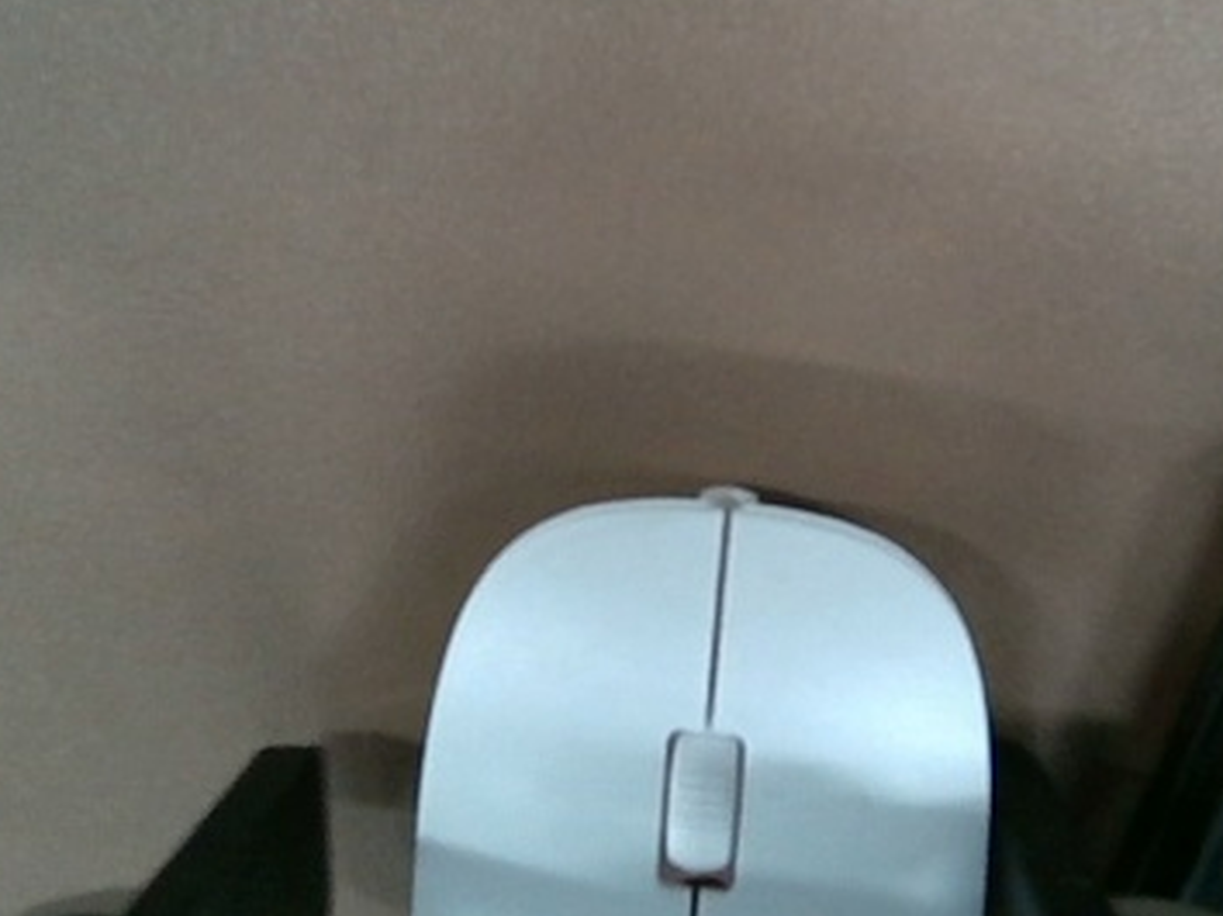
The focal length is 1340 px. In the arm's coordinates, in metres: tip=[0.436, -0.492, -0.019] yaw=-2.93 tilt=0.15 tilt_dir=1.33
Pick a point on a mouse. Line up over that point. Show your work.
Mouse: pixel (703, 803)
Going straight down, the gripper lands at: (648, 860)
Gap right in the image: about 0.011 m
Gap up in the image: about 0.031 m
Image right, in the arm's axes = (cos(yaw), sin(yaw)) = (cos(-2.93), sin(-2.93)) = (-0.978, -0.210)
Image up, in the arm's axes = (-sin(yaw), cos(yaw)) = (0.210, -0.978)
Move = gap right * image right + gap up * image up = 0.011 * (-0.978, -0.210) + 0.031 * (0.210, -0.978) = (-0.004, -0.033) m
Target = tip + move = (0.436, -0.492) + (-0.004, -0.033) = (0.432, -0.525) m
Distance to move = sqrt((-0.004)^2 + (-0.033)^2) = 0.033 m
Lined up before moving (within 0.02 m)? 0.033 >= 0.02, so no
